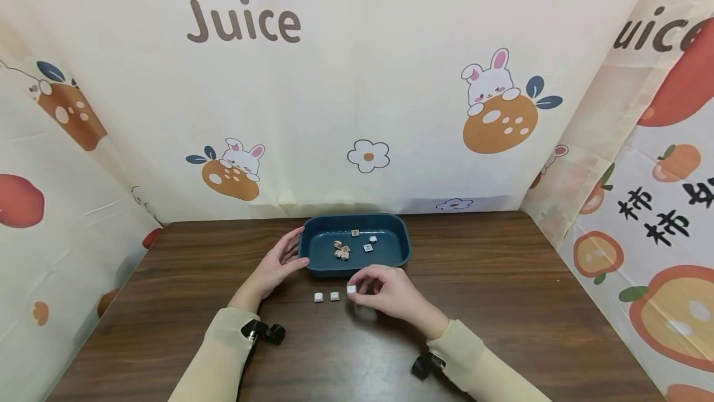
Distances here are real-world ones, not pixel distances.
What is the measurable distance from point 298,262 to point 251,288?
0.318 feet

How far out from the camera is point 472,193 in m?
0.628

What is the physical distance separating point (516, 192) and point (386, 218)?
336 mm

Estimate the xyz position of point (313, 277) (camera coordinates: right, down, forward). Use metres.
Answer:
(-0.097, 0.190, 0.583)

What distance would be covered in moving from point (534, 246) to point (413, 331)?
39.4 centimetres

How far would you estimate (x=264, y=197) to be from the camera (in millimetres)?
626

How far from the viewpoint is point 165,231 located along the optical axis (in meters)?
0.679

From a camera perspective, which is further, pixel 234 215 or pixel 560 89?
pixel 234 215

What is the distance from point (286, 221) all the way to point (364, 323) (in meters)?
0.350

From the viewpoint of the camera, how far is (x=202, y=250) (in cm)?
63.0

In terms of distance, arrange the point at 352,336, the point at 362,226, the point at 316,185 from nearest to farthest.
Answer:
the point at 352,336 < the point at 316,185 < the point at 362,226

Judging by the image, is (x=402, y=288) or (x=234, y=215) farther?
(x=234, y=215)

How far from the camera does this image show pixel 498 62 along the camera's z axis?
41.9 cm

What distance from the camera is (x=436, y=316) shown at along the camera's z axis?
1.371 feet

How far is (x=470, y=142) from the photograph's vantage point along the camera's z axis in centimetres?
52.1

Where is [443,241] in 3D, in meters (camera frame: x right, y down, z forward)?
(0.218, 0.111, 0.651)

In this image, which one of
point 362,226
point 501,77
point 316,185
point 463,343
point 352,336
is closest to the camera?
point 463,343

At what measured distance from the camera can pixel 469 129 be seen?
50.0cm

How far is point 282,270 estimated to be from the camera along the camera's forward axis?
504 millimetres

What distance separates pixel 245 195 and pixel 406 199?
391 mm

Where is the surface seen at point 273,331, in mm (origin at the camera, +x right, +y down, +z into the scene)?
(-149, 257, 460)

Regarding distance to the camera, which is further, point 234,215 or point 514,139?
point 234,215

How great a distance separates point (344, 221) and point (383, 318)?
0.259 meters
